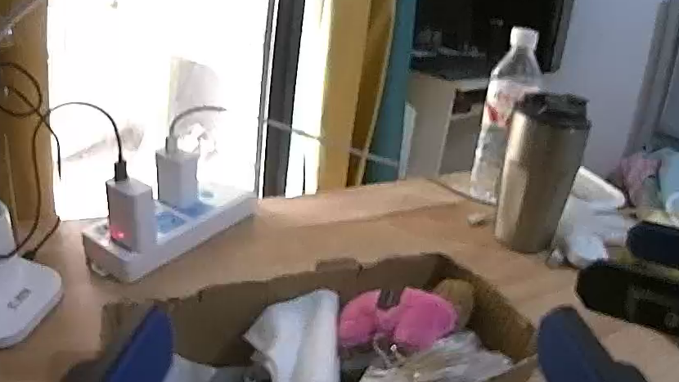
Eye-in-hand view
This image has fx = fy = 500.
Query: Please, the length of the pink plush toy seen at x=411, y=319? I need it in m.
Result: About 0.077 meters.
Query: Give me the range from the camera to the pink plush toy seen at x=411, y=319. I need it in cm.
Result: About 29.9 centimeters.
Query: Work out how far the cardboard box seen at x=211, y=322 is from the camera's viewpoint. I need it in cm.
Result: About 31.5 centimeters.
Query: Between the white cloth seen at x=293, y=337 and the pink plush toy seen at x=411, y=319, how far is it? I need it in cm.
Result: About 7.3 centimeters.
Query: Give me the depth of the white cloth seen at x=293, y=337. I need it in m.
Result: About 0.297 meters.
